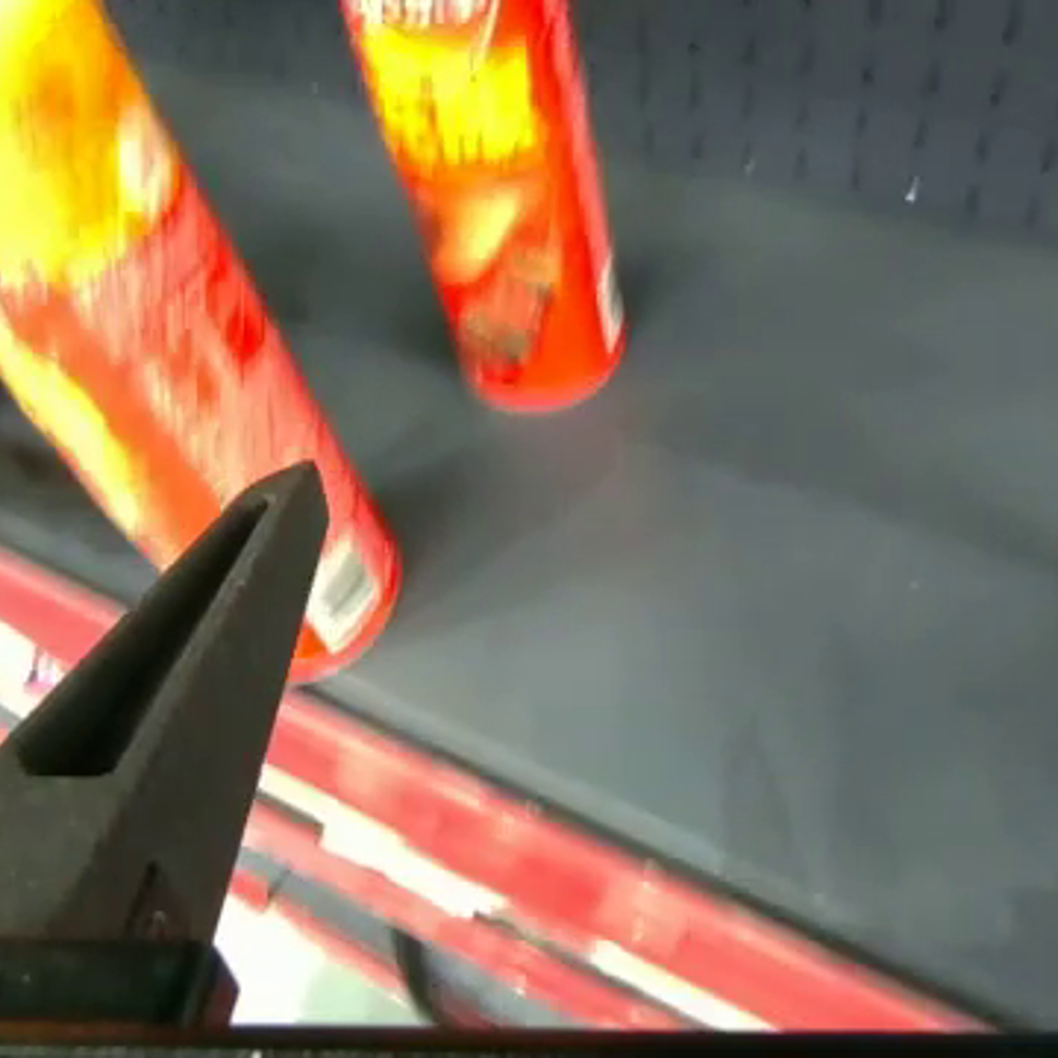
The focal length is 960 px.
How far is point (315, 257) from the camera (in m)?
0.45
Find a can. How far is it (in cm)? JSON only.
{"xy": [465, 60], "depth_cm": 25.8}
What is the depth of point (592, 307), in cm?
34.7
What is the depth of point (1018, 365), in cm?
37.4
